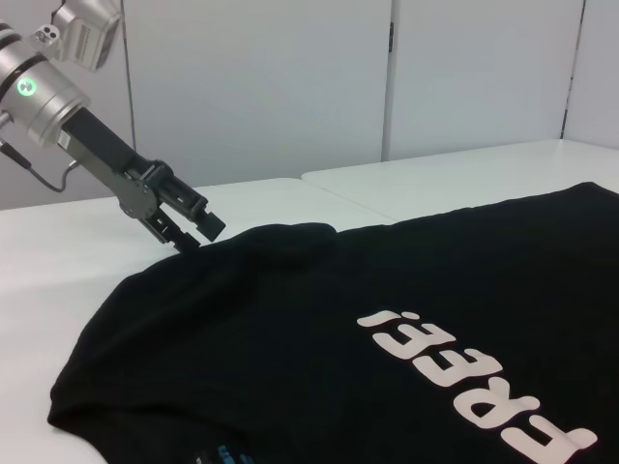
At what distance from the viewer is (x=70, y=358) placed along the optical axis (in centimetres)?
37.6

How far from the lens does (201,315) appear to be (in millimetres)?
425

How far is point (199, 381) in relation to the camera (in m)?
0.36

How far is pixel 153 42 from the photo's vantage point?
812 millimetres

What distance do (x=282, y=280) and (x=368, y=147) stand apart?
0.55 m

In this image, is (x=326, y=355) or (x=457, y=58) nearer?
(x=326, y=355)

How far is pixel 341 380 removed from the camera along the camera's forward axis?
1.195 feet

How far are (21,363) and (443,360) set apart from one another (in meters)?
0.27

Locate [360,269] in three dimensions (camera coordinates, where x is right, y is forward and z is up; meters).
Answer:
(0.040, 0.523, -0.032)

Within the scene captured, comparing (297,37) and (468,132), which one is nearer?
(297,37)

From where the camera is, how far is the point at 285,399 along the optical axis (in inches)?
13.54

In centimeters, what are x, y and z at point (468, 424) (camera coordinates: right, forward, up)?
(8.5, 32.7, -10.7)

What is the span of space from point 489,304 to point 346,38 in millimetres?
575

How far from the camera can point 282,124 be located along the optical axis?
3.012 feet

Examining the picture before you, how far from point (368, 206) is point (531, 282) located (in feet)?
0.84

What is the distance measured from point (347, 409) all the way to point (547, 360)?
0.489 feet

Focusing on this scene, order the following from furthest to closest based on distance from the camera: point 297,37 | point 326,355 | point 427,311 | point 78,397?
1. point 297,37
2. point 427,311
3. point 326,355
4. point 78,397

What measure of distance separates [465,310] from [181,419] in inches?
9.28

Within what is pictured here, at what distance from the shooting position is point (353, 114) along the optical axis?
3.141 feet

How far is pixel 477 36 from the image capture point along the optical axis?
0.99m

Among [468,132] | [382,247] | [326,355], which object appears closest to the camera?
[326,355]

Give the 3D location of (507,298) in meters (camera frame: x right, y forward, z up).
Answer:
(0.156, 0.480, -0.053)
